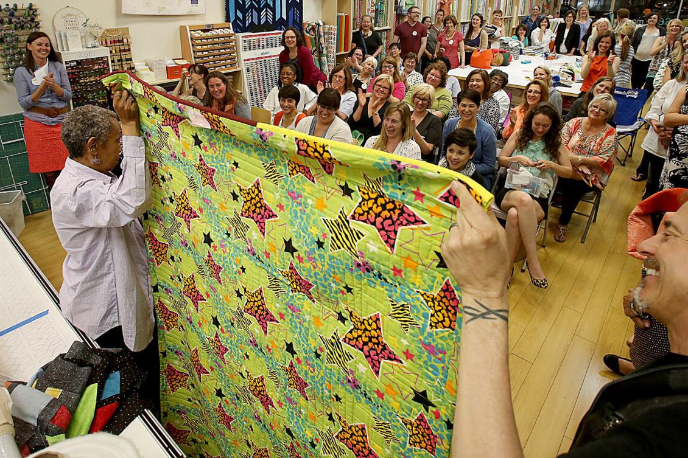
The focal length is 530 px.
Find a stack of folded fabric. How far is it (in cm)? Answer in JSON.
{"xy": [77, 398], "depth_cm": 187.3}
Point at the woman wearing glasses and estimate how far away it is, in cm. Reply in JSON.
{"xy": [587, 156], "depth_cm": 393.2}
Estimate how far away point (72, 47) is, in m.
4.056
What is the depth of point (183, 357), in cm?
222.6
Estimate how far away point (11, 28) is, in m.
3.698
